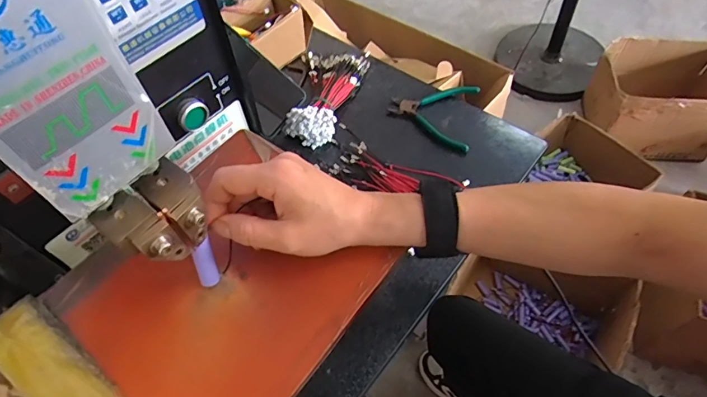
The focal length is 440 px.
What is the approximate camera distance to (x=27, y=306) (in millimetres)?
327

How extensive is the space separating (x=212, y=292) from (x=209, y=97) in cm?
19.9

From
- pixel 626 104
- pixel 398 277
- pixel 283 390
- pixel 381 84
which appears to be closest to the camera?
pixel 283 390

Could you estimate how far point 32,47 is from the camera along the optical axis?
0.181 meters

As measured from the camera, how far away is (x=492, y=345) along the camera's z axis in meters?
0.666

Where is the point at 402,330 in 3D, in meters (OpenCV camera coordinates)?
(0.049, 0.131, 0.430)

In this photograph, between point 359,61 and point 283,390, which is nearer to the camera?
point 283,390

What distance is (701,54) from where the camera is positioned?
54.73 inches

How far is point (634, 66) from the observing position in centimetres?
148.8

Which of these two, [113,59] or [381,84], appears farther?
[381,84]

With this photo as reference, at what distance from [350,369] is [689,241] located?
292 millimetres

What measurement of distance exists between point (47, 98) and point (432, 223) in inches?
9.02

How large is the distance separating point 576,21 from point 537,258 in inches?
76.03

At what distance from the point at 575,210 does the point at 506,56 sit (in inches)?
73.68

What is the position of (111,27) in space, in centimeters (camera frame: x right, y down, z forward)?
(-17.3, -12.3, 32.8)

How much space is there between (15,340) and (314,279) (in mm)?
209

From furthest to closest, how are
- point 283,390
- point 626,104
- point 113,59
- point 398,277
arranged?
1. point 626,104
2. point 398,277
3. point 283,390
4. point 113,59

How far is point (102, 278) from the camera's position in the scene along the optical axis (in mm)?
344

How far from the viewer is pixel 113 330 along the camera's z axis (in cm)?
31.8

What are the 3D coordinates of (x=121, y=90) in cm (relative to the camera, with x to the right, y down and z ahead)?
(-11.1, -5.2, 21.9)

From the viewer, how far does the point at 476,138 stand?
1.866ft

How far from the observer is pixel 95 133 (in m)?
0.220

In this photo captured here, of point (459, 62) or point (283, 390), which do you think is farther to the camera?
point (459, 62)
